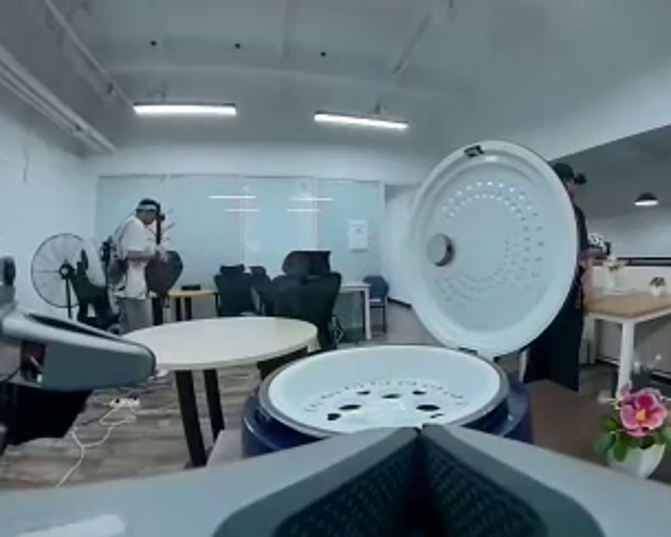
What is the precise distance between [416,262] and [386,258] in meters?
5.065

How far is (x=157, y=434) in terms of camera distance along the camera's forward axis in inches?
80.11

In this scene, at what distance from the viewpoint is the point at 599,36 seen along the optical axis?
6.743 feet

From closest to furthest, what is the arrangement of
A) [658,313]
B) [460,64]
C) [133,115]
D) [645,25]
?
1. [658,313]
2. [645,25]
3. [460,64]
4. [133,115]

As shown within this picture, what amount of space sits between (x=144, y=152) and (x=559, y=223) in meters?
5.737

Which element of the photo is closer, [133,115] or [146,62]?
[146,62]

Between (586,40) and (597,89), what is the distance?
1.771ft

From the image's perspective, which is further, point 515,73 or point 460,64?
point 460,64

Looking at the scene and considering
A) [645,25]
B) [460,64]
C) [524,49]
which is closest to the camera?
[645,25]

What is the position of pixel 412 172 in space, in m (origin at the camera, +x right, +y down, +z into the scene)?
(1.273, -1.652, 5.463)

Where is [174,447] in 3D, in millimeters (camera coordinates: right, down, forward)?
(-1003, 1051, 1873)

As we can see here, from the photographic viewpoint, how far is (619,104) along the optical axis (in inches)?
80.33

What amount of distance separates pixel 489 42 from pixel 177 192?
184.68 inches

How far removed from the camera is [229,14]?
3.241 metres

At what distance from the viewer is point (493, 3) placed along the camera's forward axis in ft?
8.318

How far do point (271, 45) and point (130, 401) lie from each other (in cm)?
410.4

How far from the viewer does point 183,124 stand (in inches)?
191.37

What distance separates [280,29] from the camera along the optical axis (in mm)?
3527

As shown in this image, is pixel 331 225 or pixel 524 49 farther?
pixel 331 225

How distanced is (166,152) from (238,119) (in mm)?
1186

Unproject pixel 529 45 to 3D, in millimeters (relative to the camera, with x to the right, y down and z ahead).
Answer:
(2076, -2621, 2936)

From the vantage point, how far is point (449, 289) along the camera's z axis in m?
0.412

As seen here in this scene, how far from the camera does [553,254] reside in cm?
28.2
